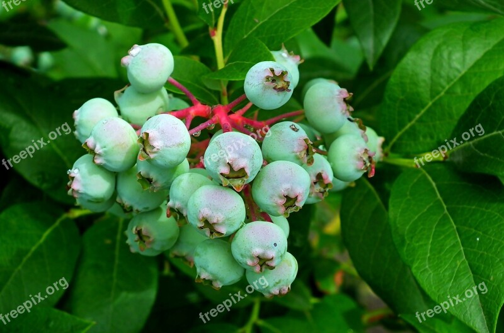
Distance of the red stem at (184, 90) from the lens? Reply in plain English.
Looks like 7.3 inches.
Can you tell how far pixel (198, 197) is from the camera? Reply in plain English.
That's 6.4 inches.
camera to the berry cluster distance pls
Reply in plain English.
It's 6.3 inches away.
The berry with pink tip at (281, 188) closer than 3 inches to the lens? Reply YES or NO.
NO.
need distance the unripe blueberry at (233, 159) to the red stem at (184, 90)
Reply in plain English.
About 1.3 inches, straight-line.
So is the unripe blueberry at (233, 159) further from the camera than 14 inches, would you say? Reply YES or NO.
NO.
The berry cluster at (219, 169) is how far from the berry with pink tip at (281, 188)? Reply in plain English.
About 0.5 inches, straight-line.
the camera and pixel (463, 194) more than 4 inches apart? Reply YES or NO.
YES.
